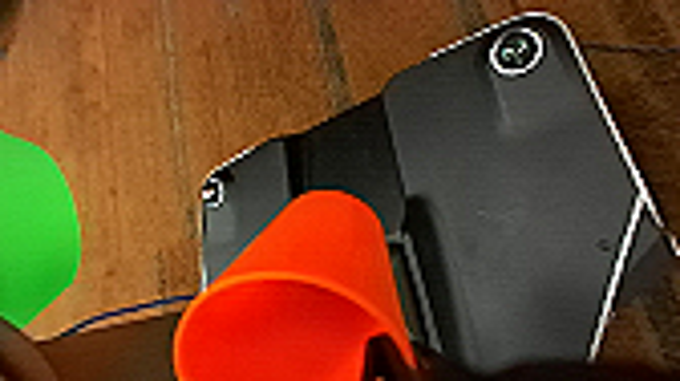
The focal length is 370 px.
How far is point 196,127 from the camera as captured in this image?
118.5 cm

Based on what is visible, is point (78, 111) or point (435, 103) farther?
point (78, 111)

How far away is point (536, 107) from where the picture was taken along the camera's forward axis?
0.400 meters

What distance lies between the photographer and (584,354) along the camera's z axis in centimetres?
33.8

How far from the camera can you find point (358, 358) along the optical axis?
15.5 cm

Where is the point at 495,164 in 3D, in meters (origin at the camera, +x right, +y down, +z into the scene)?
(0.177, -0.030, 0.413)

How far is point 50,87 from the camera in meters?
1.849

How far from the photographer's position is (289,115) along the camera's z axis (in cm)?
97.6

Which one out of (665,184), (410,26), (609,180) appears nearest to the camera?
(609,180)

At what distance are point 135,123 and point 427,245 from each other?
1.348 m

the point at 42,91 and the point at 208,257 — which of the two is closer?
the point at 208,257

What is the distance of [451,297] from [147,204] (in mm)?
1209

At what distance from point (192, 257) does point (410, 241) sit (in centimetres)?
91.9

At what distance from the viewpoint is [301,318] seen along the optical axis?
0.515 ft

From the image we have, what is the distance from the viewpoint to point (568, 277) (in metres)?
0.355

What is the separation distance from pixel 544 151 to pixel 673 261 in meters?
0.160

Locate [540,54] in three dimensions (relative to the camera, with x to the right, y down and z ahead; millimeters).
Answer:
(220, -149, 400)

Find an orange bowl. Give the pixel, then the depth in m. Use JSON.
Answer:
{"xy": [293, 293], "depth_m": 0.156}

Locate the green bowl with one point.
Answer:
[30, 245]
